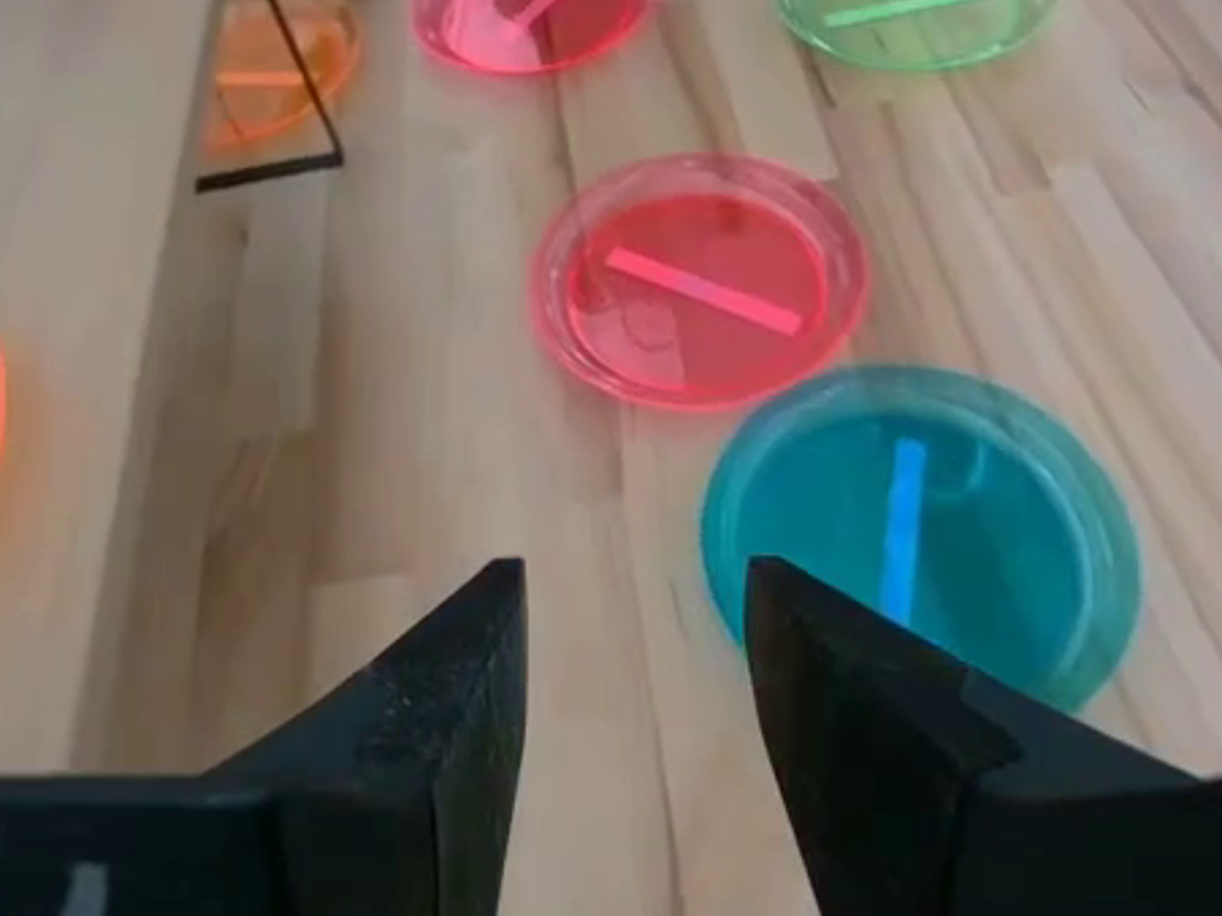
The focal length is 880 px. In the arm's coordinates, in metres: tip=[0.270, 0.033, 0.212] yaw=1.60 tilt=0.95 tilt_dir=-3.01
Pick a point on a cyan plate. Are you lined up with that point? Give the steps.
Cyan plate: pixel (914, 532)
Going straight down, the gripper lands at: (692, 861)
Offset right in the picture: about 0.096 m
Offset up in the picture: about 0.117 m
Picture right, in the arm's axes = (cos(yaw), sin(yaw)) = (cos(1.60), sin(1.60)) = (-0.029, 1.000)
Picture up, in the arm's axes = (-sin(yaw), cos(yaw)) = (-1.000, -0.029)
Move = offset right * picture right + offset up * picture up = 0.096 * (-0.029, 1.000) + 0.117 * (-1.000, -0.029) = (-0.120, 0.093) m
New position = tip + move = (0.270, 0.033) + (-0.120, 0.093) = (0.150, 0.126) m
Distance to move = sqrt((-0.120)^2 + 0.093^2) = 0.152 m
Lined up (within 0.02 m)? 0.152 >= 0.02, so no
